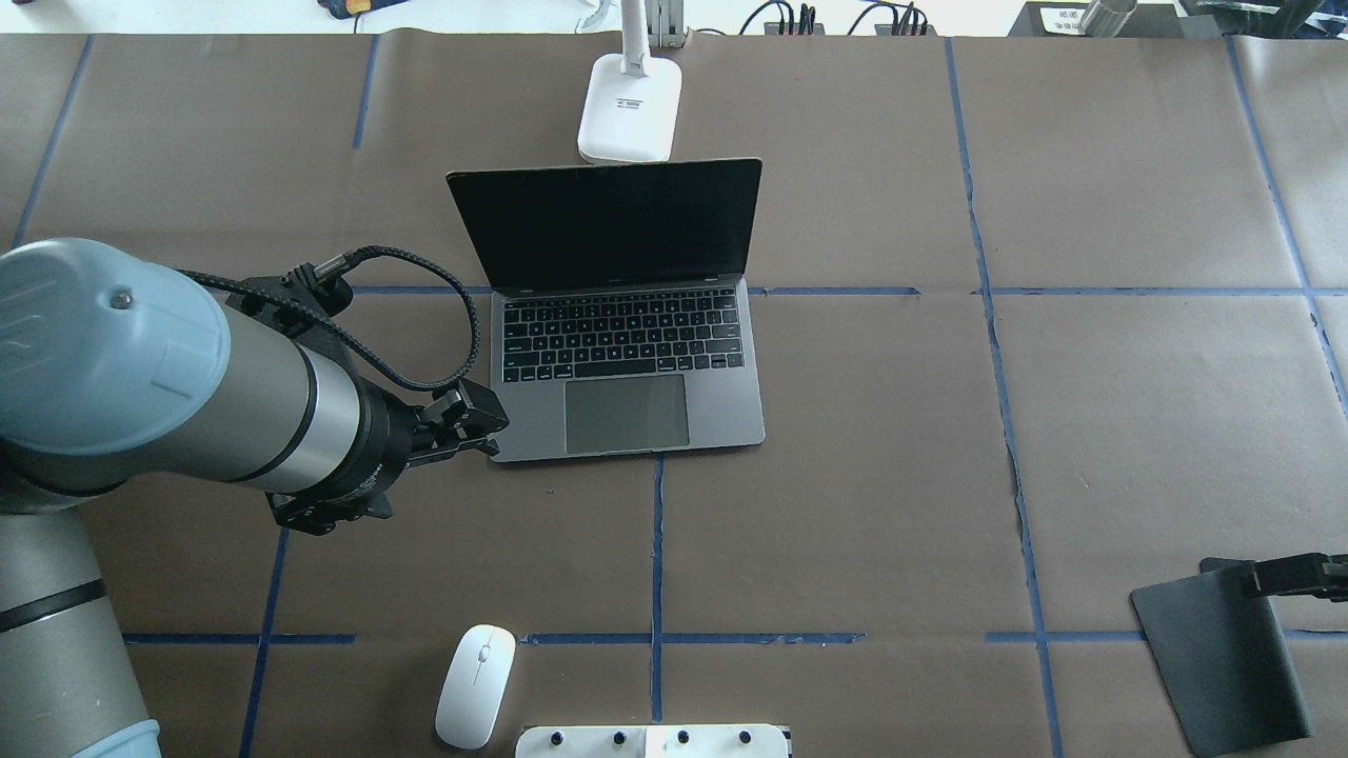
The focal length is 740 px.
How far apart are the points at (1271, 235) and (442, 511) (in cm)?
106.8
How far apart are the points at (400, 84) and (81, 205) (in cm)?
42.5
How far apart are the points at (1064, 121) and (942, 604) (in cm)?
66.8
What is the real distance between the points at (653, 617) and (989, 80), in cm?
84.0
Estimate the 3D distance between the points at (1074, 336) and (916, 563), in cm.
34.7
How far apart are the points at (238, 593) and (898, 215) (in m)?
0.872
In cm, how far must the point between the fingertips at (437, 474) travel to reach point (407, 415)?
12.5
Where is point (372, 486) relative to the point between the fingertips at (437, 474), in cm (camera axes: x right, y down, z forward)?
0.7, -1.0, -13.6
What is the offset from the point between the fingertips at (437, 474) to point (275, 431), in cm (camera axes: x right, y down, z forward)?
0.3, -4.9, -23.0
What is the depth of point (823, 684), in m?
0.740
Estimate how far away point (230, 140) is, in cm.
97.4
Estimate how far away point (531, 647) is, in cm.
75.3
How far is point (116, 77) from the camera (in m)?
1.008
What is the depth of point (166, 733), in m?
0.716
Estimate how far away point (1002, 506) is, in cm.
81.0
